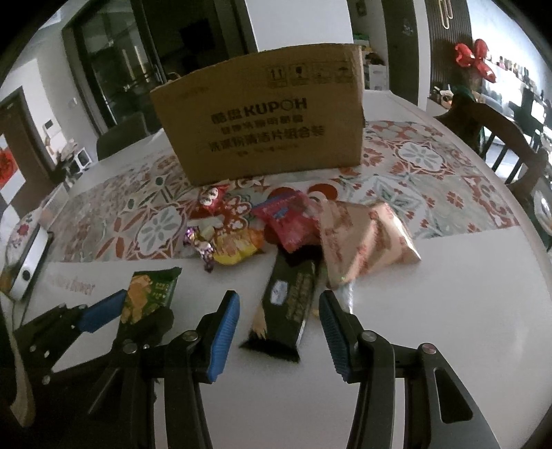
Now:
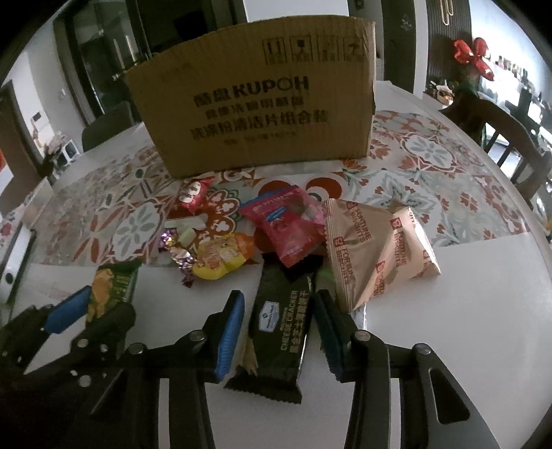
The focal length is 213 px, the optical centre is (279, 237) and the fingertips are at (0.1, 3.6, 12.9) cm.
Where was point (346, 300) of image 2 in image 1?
[335, 277]
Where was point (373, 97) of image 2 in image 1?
[362, 112]
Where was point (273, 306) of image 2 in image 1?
[282, 284]
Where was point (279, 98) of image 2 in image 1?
[283, 117]
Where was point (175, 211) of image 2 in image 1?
[196, 212]
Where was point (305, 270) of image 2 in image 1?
[308, 257]
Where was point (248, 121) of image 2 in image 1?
[257, 136]
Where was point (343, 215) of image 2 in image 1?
[333, 211]
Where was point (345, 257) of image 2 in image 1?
[334, 243]
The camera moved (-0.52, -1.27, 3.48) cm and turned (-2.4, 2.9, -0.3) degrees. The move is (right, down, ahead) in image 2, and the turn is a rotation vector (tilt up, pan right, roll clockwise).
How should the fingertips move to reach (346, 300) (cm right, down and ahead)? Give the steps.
In image 1: (335, 277)
Lens distortion: too large to triangulate
Estimated depth ≈ 10.7 cm
Right of the camera ≈ 3.6 cm
Down from the camera ≈ 3.4 cm
From the fingertips = (right, down, depth) - fingertips = (3.6, 3.4, 10.7) - (0.1, 3.6, 12.9) = (3.5, -0.2, -2.2) cm
Would closing now pinch that exact spot? maybe
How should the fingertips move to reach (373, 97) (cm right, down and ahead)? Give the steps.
In image 1: (362, 112)
Lens distortion: too large to triangulate
Estimated depth ≈ 14.6 cm
Right of the camera ≈ 8.4 cm
Down from the camera ≈ -12.6 cm
From the fingertips = (right, down, depth) - fingertips = (8.4, -12.6, 14.6) - (0.1, 3.6, 12.9) = (8.3, -16.2, 1.7) cm
Would closing now pinch that exact spot? no
